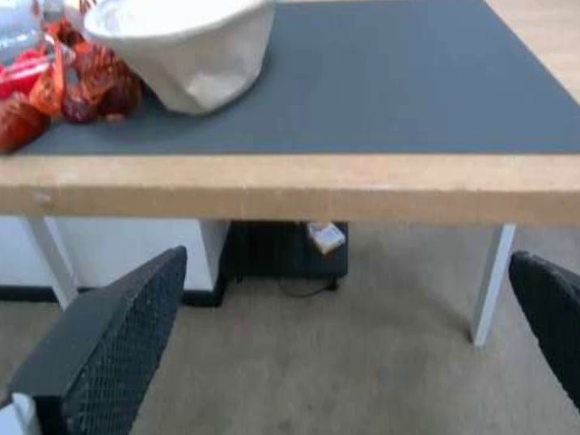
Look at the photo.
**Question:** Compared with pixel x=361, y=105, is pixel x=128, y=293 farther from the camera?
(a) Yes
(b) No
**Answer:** b

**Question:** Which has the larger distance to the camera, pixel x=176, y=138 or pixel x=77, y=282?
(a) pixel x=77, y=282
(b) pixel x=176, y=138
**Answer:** a

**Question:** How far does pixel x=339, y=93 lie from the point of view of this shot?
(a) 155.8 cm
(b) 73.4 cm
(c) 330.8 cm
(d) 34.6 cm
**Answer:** d

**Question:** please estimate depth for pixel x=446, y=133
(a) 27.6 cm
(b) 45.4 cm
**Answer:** a

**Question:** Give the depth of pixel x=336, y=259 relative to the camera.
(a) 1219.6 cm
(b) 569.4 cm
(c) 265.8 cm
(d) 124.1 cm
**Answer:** d

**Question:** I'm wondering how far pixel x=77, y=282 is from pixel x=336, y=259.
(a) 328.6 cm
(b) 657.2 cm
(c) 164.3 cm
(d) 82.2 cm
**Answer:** d

